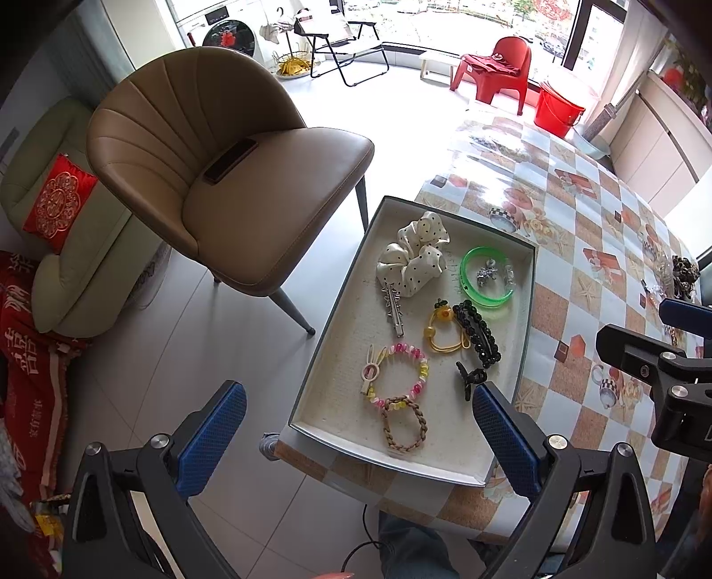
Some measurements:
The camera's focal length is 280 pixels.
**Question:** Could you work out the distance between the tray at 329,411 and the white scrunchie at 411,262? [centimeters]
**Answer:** 18.4

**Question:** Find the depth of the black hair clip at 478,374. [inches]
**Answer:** 10.7

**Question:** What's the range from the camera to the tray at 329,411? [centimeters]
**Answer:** 28.1

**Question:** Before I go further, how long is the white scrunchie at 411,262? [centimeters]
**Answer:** 9.9

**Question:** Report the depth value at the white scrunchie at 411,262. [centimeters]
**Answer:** 29.3

